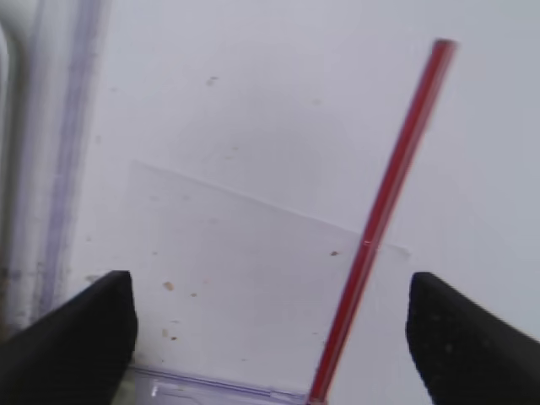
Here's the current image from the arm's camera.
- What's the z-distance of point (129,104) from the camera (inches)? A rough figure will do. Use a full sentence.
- The distance between the camera and point (129,104) comes out to 8 inches.
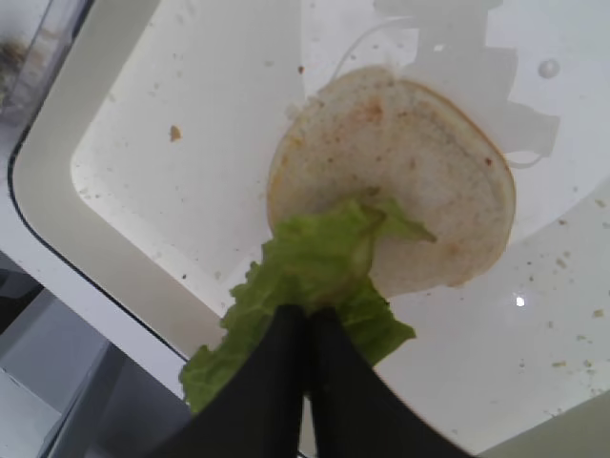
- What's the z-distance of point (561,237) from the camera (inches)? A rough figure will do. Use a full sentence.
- The distance between the camera and point (561,237) comes out to 7 inches.
